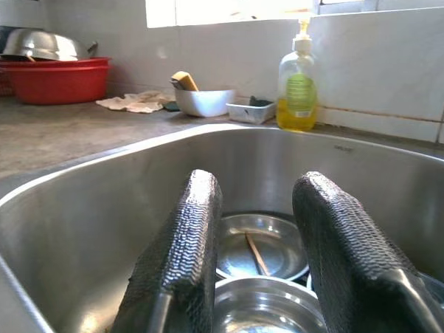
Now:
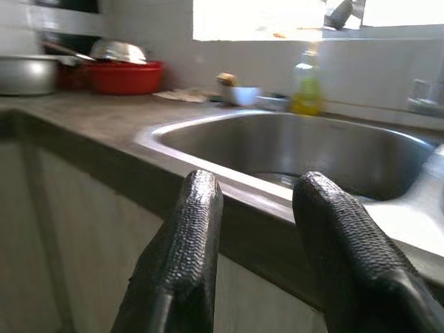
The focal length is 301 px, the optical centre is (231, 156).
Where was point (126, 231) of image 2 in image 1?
out of view
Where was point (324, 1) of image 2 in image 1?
out of view
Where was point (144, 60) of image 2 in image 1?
[77, 57]
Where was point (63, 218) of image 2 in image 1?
out of view
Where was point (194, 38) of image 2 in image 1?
[148, 24]
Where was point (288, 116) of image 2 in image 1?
[270, 132]
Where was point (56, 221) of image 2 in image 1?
out of view
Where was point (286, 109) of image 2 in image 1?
[268, 121]
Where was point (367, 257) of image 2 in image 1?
on the gripper
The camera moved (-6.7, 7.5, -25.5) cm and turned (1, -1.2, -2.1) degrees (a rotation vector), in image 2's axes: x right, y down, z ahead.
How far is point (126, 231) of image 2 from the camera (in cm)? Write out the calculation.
Same point in image 1: out of view, so can't triangulate
Estimated depth ≈ 55.3 cm
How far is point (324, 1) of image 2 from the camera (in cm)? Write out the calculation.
Same point in image 1: out of view, so can't triangulate
Estimated depth ≈ 86.7 cm
